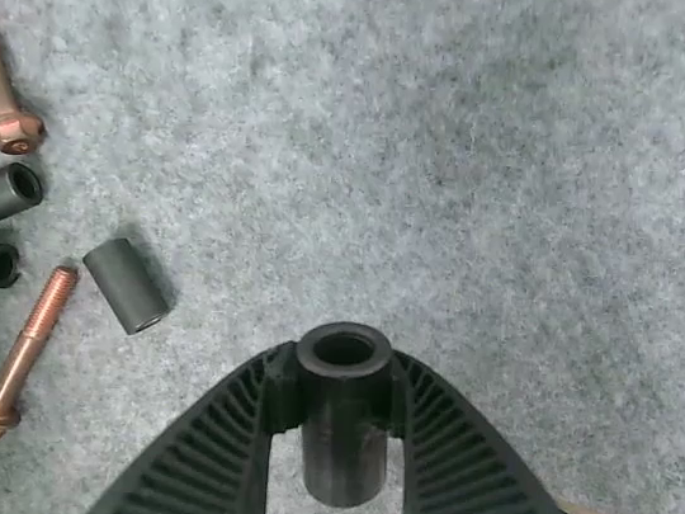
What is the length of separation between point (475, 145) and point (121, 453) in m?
0.189

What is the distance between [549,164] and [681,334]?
7.7 centimetres

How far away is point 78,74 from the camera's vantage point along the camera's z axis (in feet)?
0.777

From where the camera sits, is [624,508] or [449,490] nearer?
[449,490]

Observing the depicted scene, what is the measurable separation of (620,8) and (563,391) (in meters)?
0.138

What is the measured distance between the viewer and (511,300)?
20.9cm

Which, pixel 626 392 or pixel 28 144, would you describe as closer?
pixel 626 392

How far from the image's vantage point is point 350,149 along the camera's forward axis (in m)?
0.218

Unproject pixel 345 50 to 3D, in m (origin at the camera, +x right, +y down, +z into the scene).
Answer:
(0.001, -0.077, 0.217)

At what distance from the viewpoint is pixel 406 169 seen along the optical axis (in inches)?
8.44

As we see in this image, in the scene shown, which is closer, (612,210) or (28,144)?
(612,210)

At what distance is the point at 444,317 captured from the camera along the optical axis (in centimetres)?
21.4

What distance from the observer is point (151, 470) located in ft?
0.295

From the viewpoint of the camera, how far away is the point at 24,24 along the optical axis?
24.0cm

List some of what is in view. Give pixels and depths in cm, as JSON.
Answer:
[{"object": "black sleeve", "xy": [341, 409], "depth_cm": 11.7}]

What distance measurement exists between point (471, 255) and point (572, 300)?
0.040 metres

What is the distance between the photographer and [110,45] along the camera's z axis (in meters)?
0.234

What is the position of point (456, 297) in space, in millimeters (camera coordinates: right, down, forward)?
(43, 15, 213)
